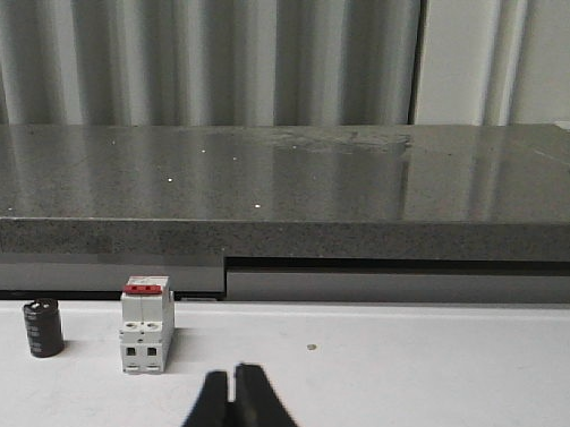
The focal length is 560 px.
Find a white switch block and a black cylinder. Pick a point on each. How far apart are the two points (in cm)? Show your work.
White switch block: pixel (149, 317), depth: about 47.3 cm
Black cylinder: pixel (43, 323), depth: about 48.9 cm
Offset in the image plane: about 9.4 cm
Depth offset = 48.9 - 47.3 = 1.6 cm
Straight-line distance = sqrt(offset in the image plane^2 + depth offset^2) = sqrt(9.4^2 + 1.6^2) = 9.5 cm
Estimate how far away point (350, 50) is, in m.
1.003
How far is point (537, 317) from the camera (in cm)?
56.5
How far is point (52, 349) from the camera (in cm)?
50.1
